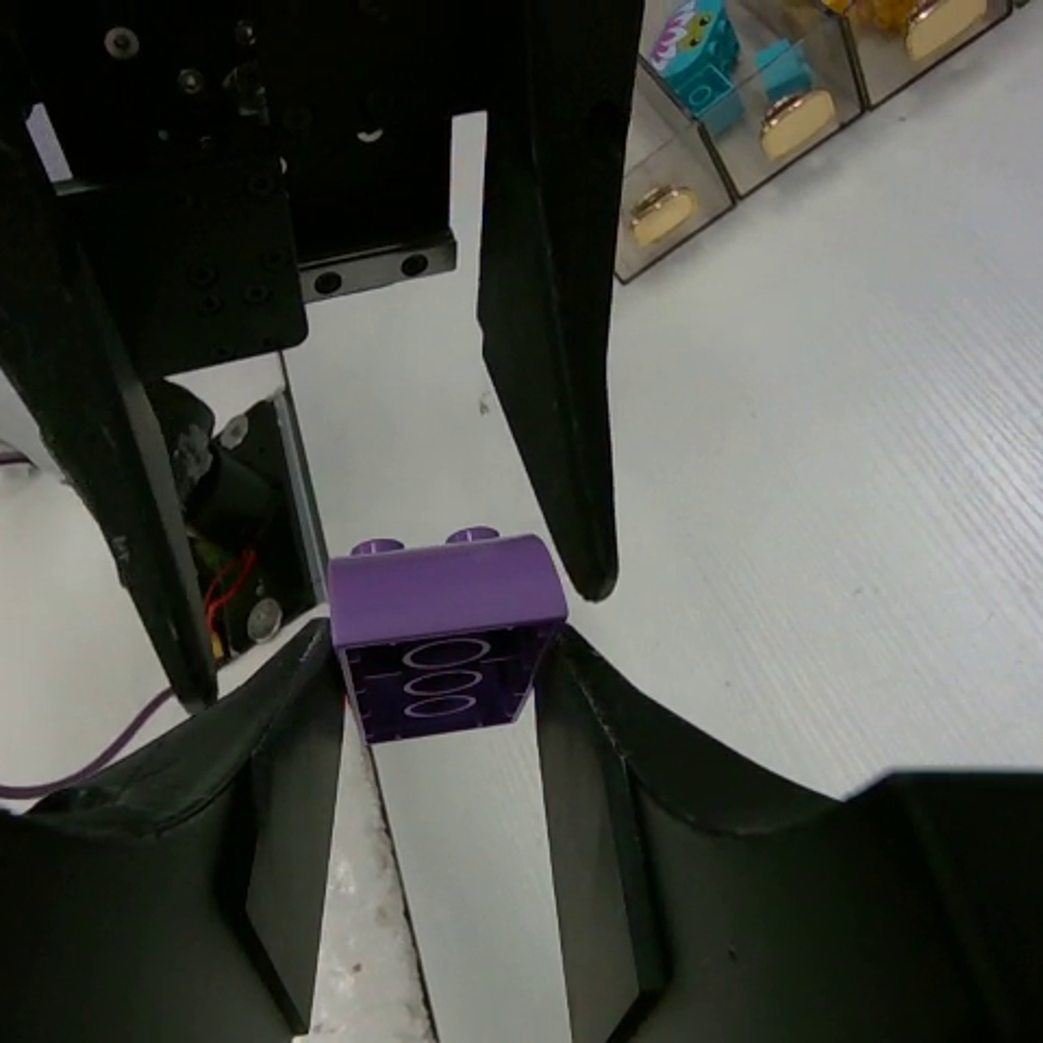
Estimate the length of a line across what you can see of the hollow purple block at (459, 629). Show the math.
True span ~ 3.1 cm
Endpoints: (336, 647), (566, 614)
Span in pixels = sqrt((566 - 336)**2 + (647 - 614)**2) = 232 px
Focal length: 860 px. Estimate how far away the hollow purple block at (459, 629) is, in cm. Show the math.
Depth = focal length * true span / span in pixels = 860 * 3.1 / 232 = 11.5 cm
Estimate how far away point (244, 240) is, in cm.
16.2
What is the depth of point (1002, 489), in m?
0.348
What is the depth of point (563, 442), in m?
0.154
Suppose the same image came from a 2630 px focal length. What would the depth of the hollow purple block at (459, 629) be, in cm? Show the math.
Depth = focal length * true span / span in pixels = 2630 * 3.1 / 232 = 35.1 cm
